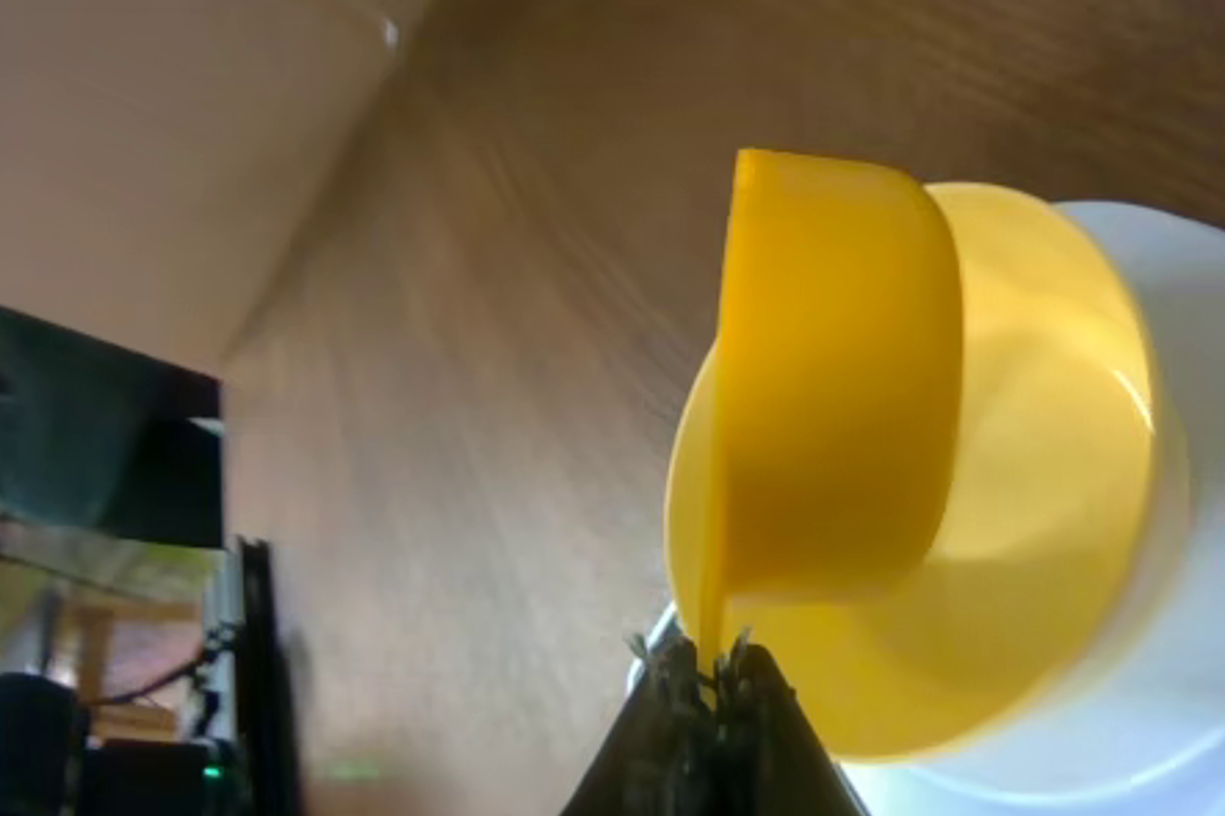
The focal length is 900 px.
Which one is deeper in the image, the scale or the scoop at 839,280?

The scale.

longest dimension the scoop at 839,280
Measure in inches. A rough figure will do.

2 inches.

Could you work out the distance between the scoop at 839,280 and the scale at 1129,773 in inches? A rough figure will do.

5 inches.

